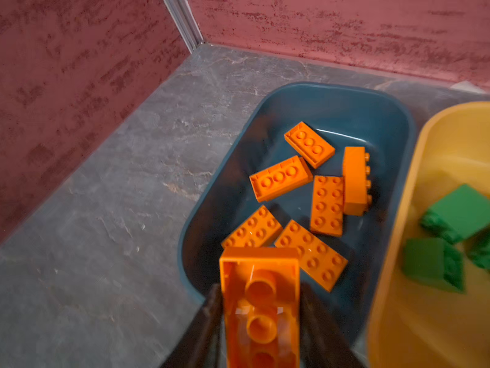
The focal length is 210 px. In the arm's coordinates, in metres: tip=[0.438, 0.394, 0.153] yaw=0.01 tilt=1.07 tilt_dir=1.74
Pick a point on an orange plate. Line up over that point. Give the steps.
Orange plate: at (260, 264)
Where the gripper would land: (255, 296)
Error right in the image ~ 0.008 m
Error up in the image ~ 0.008 m
Image right, in the arm's axes = (cos(yaw), sin(yaw)) = (cos(0.01), sin(0.01)) = (1.000, 0.010)
Image up, in the arm's axes = (-sin(yaw), cos(yaw)) = (-0.010, 1.000)
Move = error right * image right + error up * image up = 0.008 * (1.000, 0.010) + 0.008 * (-0.010, 1.000) = (0.008, 0.008) m
New position = tip + move = (0.438, 0.394) + (0.008, 0.008) = (0.446, 0.402) m
Length of the move = sqrt(0.008**2 + 0.008**2) = 0.011 m
Already lined up (within 0.02 m)? 0.011 < 0.02, so yes
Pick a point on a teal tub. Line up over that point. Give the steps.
Teal tub: at (333, 108)
Where the gripper would land: (255, 296)
Error right in the image ~ 0.075 m
Error up in the image ~ 0.196 m
Image right, in the arm's axes = (cos(yaw), sin(yaw)) = (cos(0.01), sin(0.01)) = (1.000, 0.010)
Image up, in the arm's axes = (-sin(yaw), cos(yaw)) = (-0.010, 1.000)
Move = error right * image right + error up * image up = 0.075 * (1.000, 0.010) + 0.196 * (-0.010, 1.000) = (0.073, 0.197) m
New position = tip + move = (0.438, 0.394) + (0.073, 0.197) = (0.511, 0.591) m
Length of the move = sqrt(0.073**2 + 0.197**2) = 0.210 m
Already lined up (within 0.02 m)? 0.210 >= 0.02, so no
